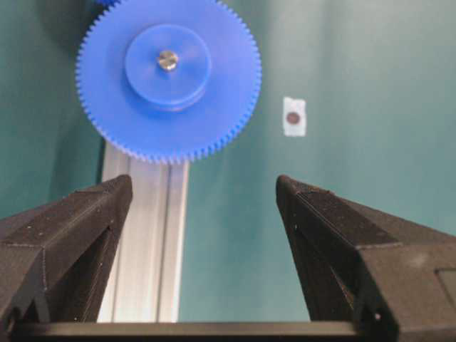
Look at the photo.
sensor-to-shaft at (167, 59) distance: 28.7 centimeters
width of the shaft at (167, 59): 1.2 centimeters
